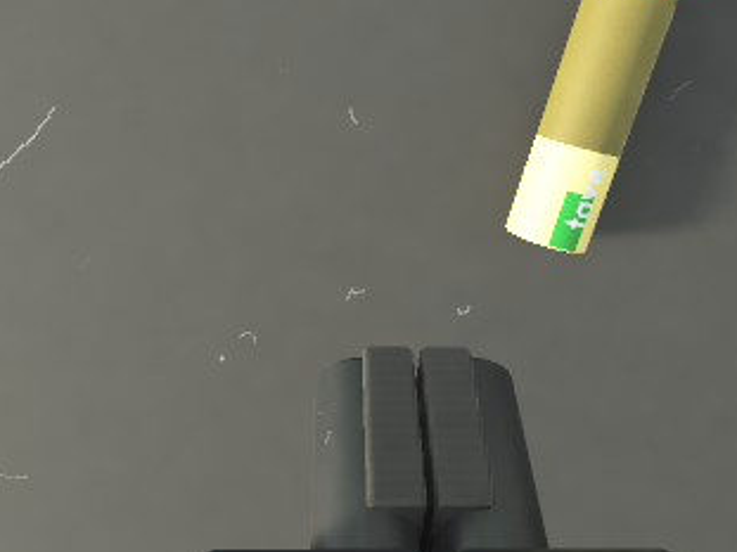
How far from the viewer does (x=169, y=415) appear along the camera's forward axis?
226 millimetres

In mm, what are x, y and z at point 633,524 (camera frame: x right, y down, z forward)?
(78, 73, 209)

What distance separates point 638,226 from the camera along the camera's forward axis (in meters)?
0.186

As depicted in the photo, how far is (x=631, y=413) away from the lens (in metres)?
0.200

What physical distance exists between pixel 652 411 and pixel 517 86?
0.325 ft

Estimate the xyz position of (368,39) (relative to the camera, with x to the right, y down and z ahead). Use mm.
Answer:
(0, -65, 185)

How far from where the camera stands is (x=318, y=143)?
19.4 cm

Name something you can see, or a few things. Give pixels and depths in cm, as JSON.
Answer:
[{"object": "battery", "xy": [595, 95], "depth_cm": 16.0}]

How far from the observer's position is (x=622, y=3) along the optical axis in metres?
0.154

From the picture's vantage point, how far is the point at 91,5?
0.638 ft

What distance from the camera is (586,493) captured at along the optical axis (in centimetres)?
20.9

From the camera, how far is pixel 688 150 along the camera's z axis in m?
0.179
